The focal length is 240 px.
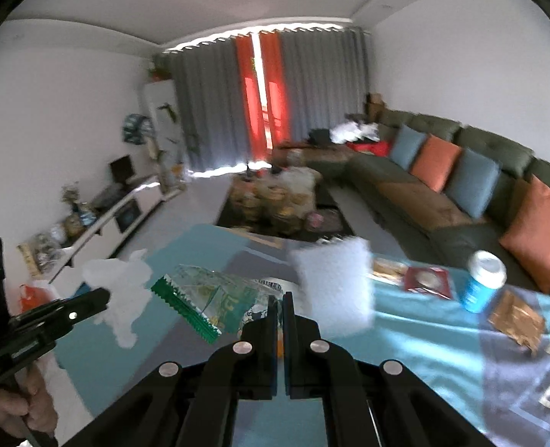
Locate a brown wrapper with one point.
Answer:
(516,320)

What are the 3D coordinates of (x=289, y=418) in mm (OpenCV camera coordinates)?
(13, 191, 173)

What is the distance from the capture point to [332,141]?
9.483ft

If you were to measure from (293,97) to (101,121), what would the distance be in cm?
277.9

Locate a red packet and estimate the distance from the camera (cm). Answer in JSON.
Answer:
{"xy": [426, 282], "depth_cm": 30.0}

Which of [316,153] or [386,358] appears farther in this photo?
[316,153]

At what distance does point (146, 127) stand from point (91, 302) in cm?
342.2

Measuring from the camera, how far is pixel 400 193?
1.41 metres

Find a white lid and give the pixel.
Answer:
(482, 282)

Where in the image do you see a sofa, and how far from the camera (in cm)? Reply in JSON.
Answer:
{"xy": [447, 178], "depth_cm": 135.8}

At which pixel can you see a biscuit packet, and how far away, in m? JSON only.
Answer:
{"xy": [384, 266], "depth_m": 0.339}

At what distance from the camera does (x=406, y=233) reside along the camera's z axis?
4.223ft

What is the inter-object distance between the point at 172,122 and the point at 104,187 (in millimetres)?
1517

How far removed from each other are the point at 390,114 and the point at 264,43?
2188 millimetres

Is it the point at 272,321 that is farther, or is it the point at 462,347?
the point at 462,347

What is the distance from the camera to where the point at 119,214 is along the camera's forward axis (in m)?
2.05

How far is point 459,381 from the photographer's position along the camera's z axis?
0.16 meters

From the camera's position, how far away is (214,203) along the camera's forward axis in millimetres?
2765

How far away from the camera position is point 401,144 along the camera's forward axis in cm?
194.0

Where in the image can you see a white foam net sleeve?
(333,285)

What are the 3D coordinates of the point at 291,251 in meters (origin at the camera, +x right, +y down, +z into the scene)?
(0.030, 0.051, 0.429)

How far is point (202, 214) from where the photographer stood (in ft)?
8.33
